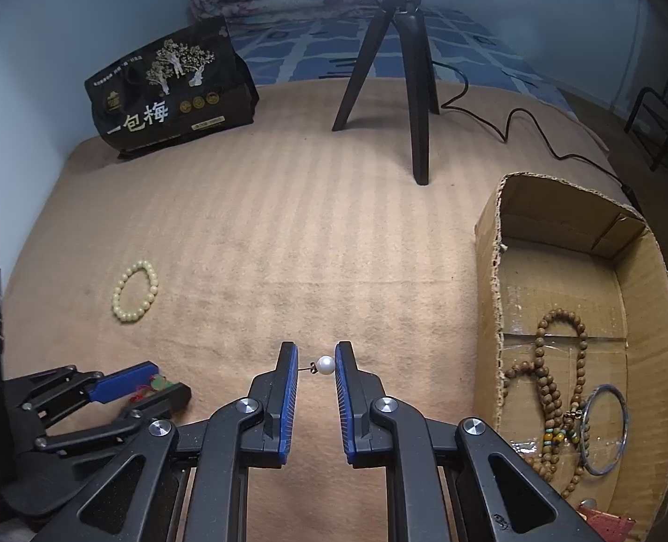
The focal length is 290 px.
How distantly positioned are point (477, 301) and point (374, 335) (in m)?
0.076

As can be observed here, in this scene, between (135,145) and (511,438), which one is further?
(135,145)

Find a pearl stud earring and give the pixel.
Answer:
[325,364]

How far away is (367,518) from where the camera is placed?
121mm

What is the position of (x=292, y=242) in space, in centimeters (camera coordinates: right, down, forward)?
(-3.2, -2.2, 22.0)

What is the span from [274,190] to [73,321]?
0.259m

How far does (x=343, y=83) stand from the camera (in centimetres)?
33.9

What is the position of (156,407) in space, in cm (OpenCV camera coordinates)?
(-10.2, 8.0, 12.9)

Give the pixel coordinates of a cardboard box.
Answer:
(490, 265)

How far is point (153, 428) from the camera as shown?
2.31 inches

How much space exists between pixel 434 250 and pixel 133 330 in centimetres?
25.3

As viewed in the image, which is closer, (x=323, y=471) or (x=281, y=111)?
(x=323, y=471)

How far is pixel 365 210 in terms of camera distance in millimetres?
228

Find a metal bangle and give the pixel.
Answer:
(606, 427)

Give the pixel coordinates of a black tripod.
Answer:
(407, 68)

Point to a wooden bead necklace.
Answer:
(550, 386)

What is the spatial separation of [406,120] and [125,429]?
36.5 cm

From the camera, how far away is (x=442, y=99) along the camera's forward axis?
30.8cm

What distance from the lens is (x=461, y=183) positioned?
0.773 ft

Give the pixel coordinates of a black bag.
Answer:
(168, 93)

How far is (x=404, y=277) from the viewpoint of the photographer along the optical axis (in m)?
0.195

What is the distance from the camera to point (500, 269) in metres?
0.179

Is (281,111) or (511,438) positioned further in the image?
(281,111)
